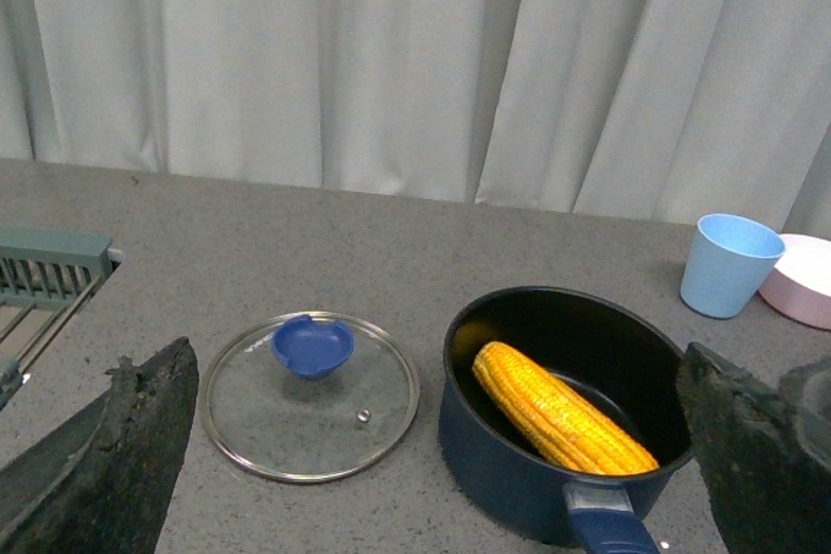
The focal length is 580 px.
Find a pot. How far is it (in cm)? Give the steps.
Location: (587, 339)
Endpoints: (557, 544), (575, 291)
Size in pixels = sqrt((575 - 557)^2 + (544 - 291)^2) = 254 px
Actual size ≈ 17.8 cm
Depth = focal length * actual size / size in pixels = 580 * 17.8 / 254 = 40.6 cm
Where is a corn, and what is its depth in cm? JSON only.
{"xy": [574, 436], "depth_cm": 35.9}
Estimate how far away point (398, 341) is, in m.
0.514
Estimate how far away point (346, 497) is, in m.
0.380
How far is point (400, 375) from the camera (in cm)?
47.6
